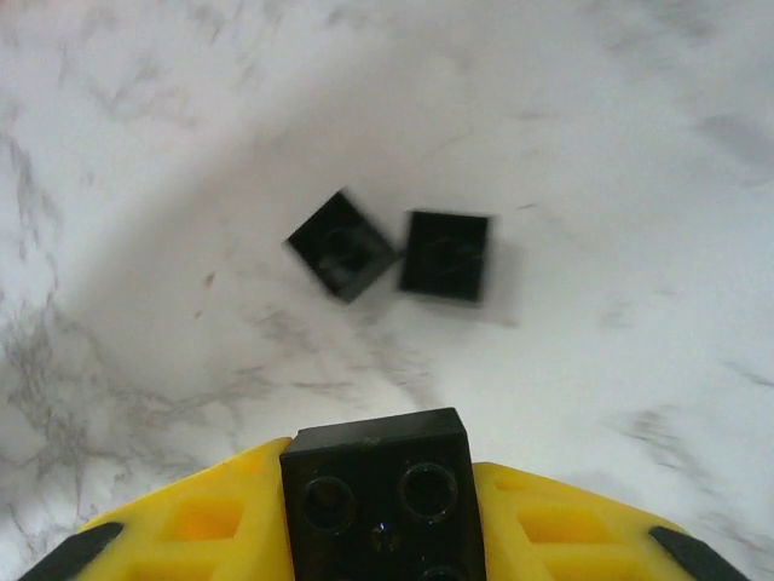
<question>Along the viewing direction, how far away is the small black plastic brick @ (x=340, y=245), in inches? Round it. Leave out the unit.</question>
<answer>7</answer>
